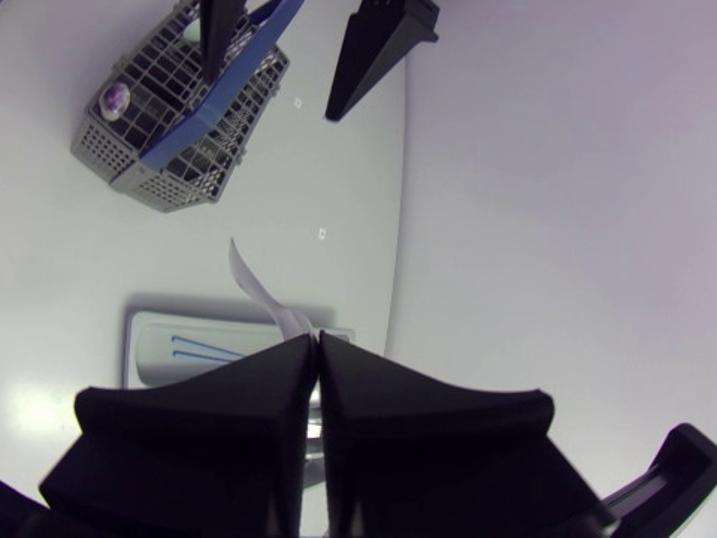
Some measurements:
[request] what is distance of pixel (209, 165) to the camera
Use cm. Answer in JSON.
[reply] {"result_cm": 27.2}
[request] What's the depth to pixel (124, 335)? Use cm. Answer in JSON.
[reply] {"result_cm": 30.5}
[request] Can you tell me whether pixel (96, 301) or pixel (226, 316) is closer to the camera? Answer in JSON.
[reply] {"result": "pixel (96, 301)"}
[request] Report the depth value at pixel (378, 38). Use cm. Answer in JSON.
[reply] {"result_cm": 15.3}
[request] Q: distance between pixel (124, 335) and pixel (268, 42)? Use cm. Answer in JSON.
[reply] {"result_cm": 32.7}
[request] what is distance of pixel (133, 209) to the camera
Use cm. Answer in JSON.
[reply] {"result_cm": 31.4}
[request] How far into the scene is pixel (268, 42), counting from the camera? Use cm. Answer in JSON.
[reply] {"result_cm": 20.0}
